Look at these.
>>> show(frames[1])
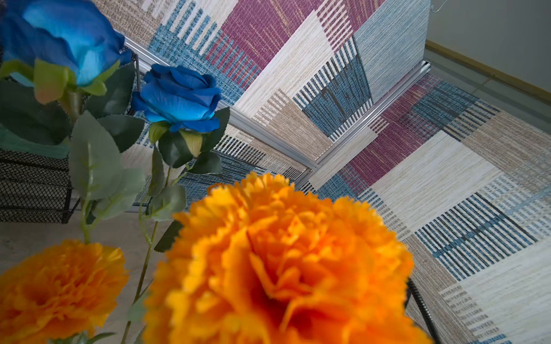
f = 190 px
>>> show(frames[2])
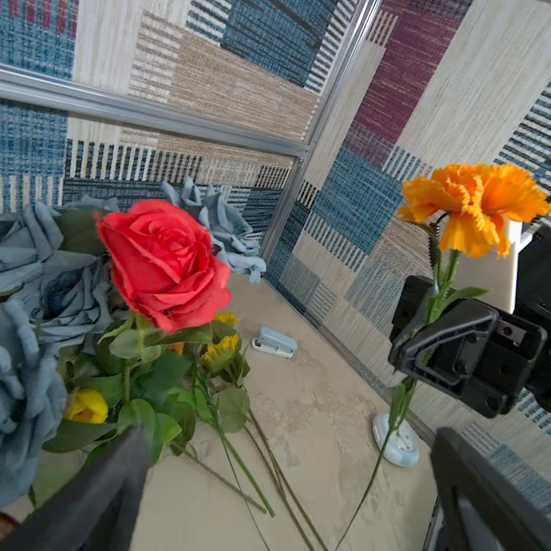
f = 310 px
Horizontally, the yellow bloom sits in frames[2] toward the right.
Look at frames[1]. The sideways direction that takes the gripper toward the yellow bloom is left.
